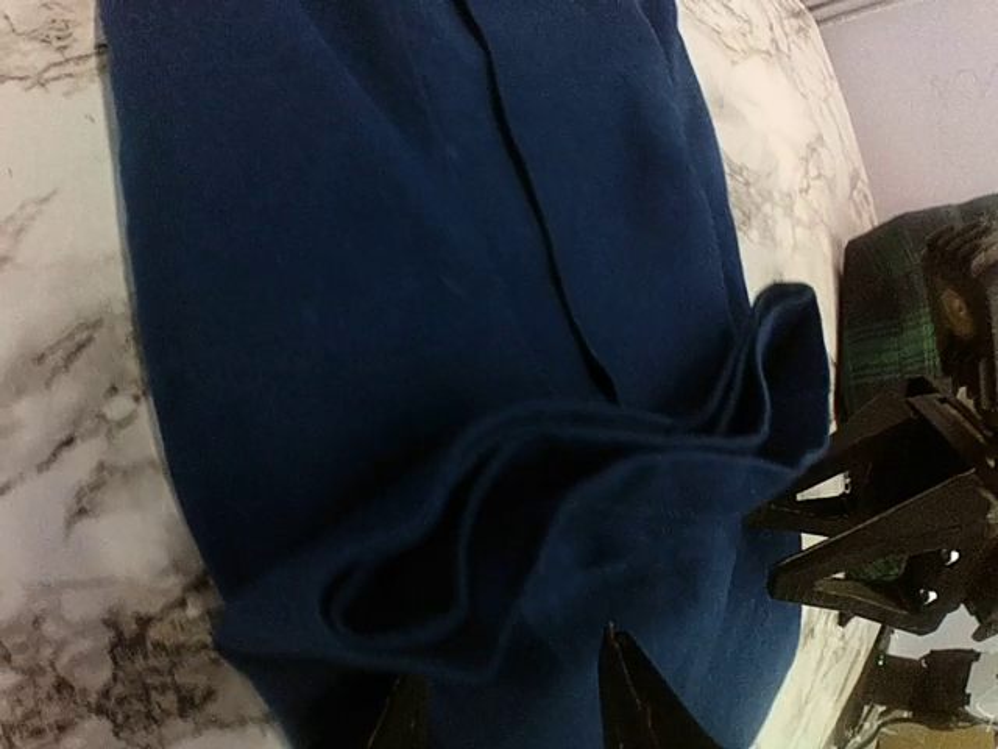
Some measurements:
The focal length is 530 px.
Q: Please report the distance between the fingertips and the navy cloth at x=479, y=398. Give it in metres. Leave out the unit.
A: 0.05
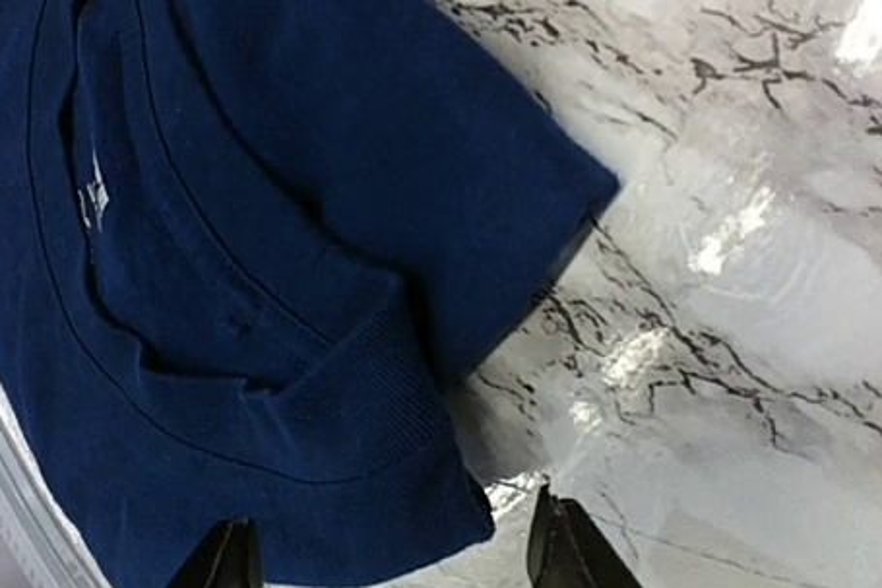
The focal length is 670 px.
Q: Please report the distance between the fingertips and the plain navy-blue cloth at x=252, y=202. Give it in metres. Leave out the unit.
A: 0.07
